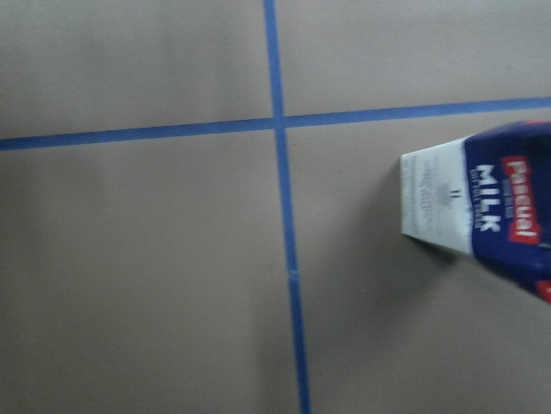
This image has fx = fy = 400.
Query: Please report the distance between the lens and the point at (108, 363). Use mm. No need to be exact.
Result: 368 millimetres.
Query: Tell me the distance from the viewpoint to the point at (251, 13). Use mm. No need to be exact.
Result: 333 millimetres.
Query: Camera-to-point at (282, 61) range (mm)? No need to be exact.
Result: 336 millimetres.
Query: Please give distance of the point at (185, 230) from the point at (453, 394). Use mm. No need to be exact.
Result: 280 millimetres.
